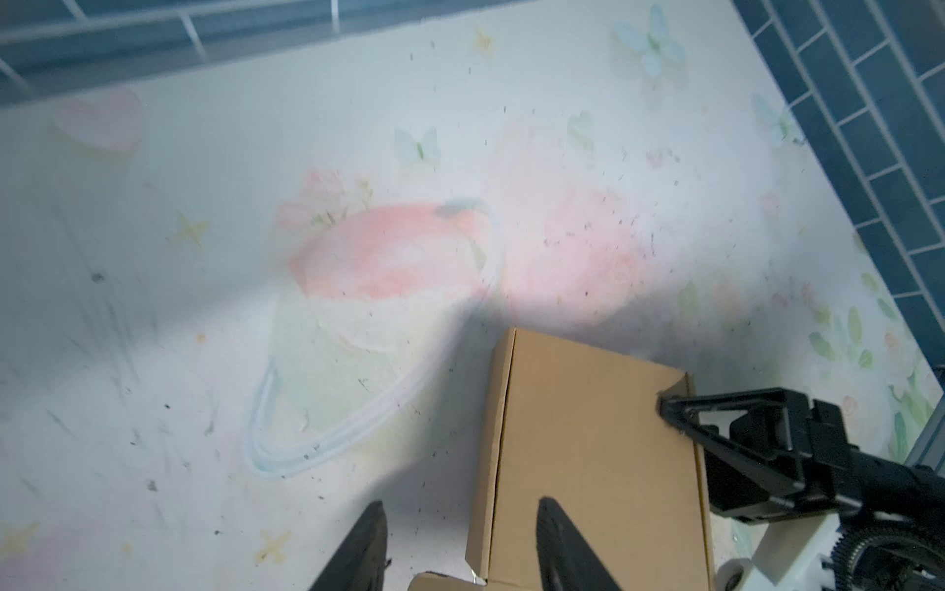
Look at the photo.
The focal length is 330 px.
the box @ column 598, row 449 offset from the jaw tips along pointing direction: 10.5cm.
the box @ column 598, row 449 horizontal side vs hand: Right.
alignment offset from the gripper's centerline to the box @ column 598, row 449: 9.6cm to the right; 9.5cm down.
